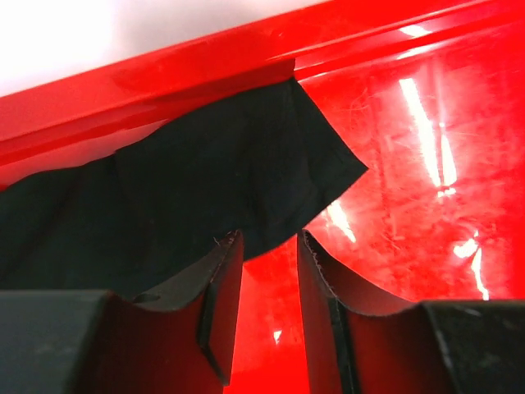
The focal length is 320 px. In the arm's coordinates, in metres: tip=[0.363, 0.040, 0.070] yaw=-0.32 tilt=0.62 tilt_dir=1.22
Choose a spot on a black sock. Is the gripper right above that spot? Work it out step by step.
Black sock: at (205, 189)
Going straight down, the gripper lands at: (268, 213)
Offset right in the picture ≈ -0.035 m
Offset up in the picture ≈ 0.015 m
Picture right, in the arm's axes = (cos(yaw), sin(yaw)) = (cos(-0.32), sin(-0.32)) = (0.949, -0.315)
Picture up, in the arm's axes = (-sin(yaw), cos(yaw)) = (0.315, 0.949)
Move = offset right * picture right + offset up * picture up = -0.035 * (0.949, -0.315) + 0.015 * (0.315, 0.949) = (-0.028, 0.025) m
Target = tip + move = (0.363, 0.040) + (-0.028, 0.025) = (0.335, 0.065) m
Length of the move = sqrt((-0.028)^2 + 0.025^2) = 0.038 m
Lined up (within 0.02 m)? 0.038 >= 0.02, so no
